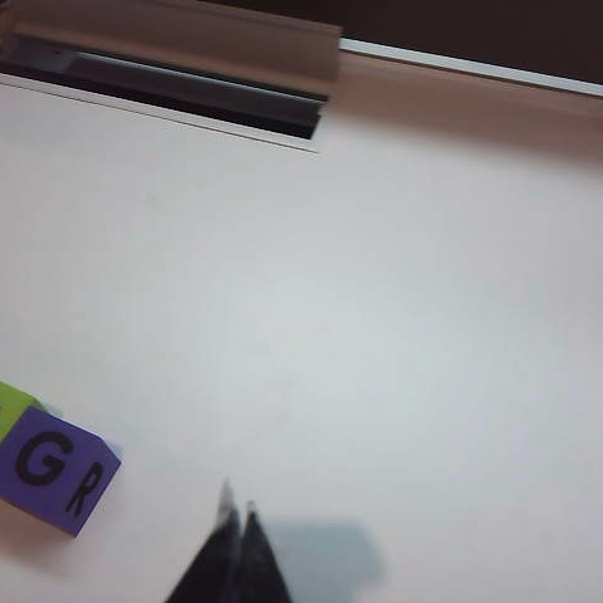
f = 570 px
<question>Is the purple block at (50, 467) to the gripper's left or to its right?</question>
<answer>I'd say left.</answer>
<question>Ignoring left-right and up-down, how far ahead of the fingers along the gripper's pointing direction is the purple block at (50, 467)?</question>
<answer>160 millimeters from the fingertips.</answer>
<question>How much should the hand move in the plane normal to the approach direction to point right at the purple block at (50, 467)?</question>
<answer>Shift 130 millimeters to the left and 167 millimeters down.</answer>
